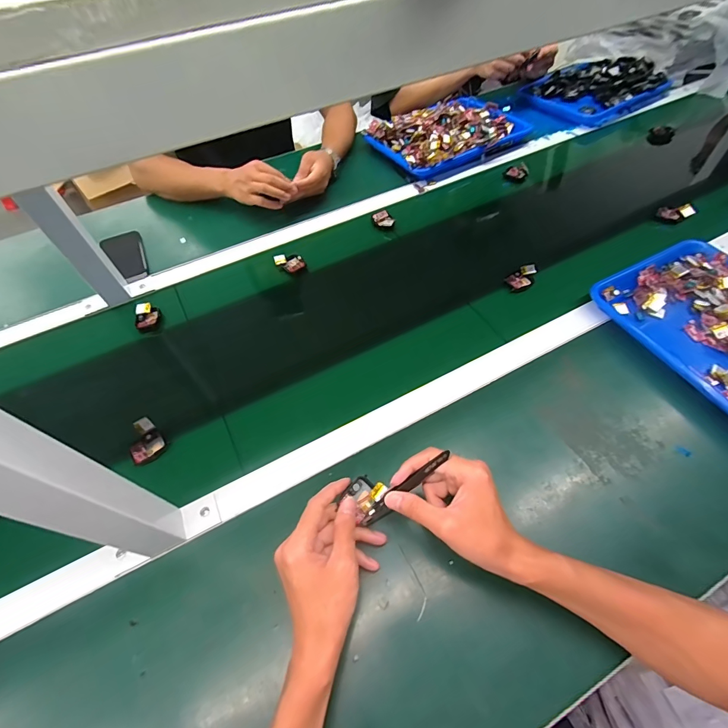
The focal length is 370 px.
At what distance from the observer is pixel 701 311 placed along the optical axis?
0.545m

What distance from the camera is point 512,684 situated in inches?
13.33

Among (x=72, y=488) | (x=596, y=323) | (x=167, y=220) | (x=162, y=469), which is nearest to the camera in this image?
(x=72, y=488)

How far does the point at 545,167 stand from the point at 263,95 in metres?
2.422

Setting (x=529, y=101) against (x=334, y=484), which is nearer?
(x=334, y=484)

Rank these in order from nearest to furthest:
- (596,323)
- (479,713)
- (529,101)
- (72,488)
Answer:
(72,488) → (479,713) → (596,323) → (529,101)

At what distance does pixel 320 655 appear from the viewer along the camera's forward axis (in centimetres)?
31.0

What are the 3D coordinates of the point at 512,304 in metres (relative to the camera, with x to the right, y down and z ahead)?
(0.468, -0.188, 1.174)

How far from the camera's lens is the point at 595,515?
411 millimetres

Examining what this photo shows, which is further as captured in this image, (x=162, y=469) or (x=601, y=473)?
(x=162, y=469)

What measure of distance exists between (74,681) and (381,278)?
1.293m

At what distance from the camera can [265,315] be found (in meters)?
1.157

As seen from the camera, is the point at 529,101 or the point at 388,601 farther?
the point at 529,101

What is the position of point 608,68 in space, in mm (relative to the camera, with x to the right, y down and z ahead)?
(651, -787, 994)

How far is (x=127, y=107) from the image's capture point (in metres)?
0.235

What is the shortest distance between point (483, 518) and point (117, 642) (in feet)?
1.239

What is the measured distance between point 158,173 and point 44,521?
2.462 ft

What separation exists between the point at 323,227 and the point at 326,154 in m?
0.159

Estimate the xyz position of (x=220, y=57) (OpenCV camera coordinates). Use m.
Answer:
(-0.089, -0.190, 0.232)

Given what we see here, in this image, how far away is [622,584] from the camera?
12.85 inches

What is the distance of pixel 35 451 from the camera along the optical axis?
9.86 inches

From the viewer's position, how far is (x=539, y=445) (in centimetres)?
45.6

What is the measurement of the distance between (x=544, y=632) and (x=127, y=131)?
0.529 m
